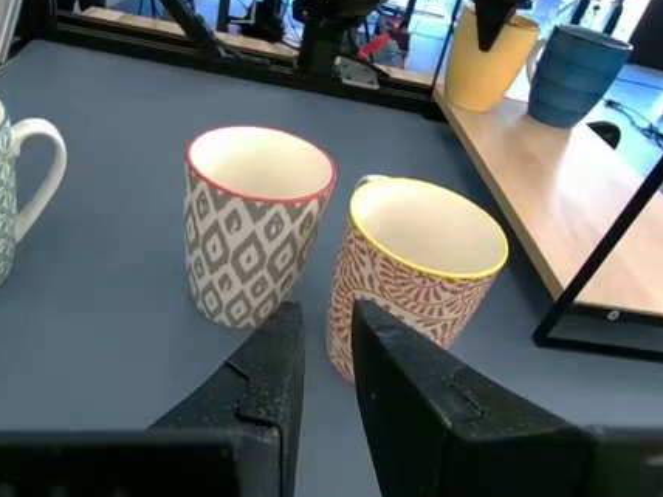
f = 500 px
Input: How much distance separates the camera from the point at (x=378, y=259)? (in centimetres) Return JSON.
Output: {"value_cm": 24}
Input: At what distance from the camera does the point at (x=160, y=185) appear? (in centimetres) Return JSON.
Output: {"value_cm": 41}
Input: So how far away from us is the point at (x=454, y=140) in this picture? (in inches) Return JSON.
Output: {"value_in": 25}
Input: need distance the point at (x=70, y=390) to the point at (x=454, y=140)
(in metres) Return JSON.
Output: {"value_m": 0.53}
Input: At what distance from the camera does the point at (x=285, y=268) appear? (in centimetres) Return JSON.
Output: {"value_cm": 28}
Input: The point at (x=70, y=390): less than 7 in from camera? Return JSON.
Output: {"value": false}
